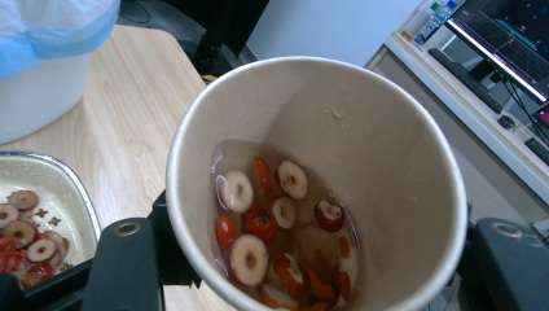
Input: What's the as-the-crow-flies distance from the monitor near <510, 39> to the cup near <363, 130>?
Output: Approximately 171.3 cm
Input: What's the as-the-crow-flies distance from pixel <122, 34> to pixel <369, 92>?
Output: Approximately 58.9 cm
Input: What's the as-the-crow-flies distance from pixel <430, 223> to pixel <346, 184>?
Output: Approximately 5.5 cm
Input: What's the as-the-crow-flies distance from pixel <532, 193> to pixel <124, 169>?
Output: Approximately 129.6 cm
